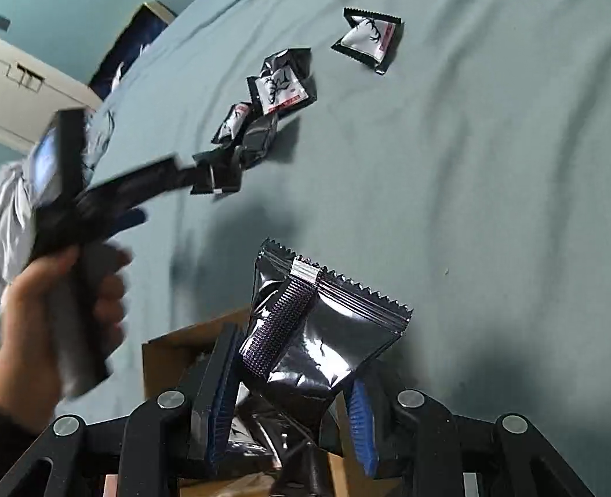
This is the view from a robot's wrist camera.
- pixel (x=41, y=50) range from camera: 1.439 metres.
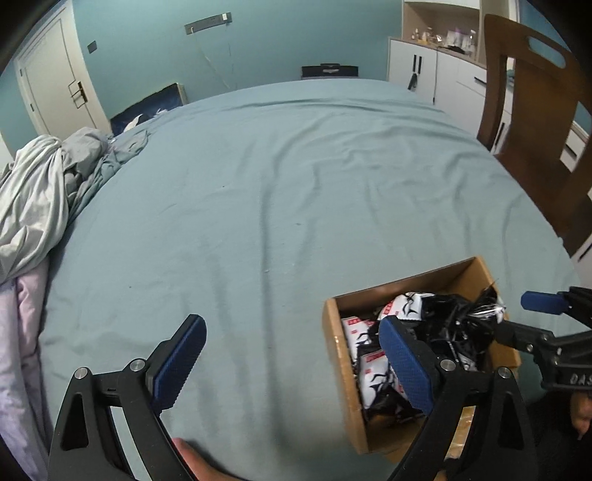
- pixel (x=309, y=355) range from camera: 0.214 metres.
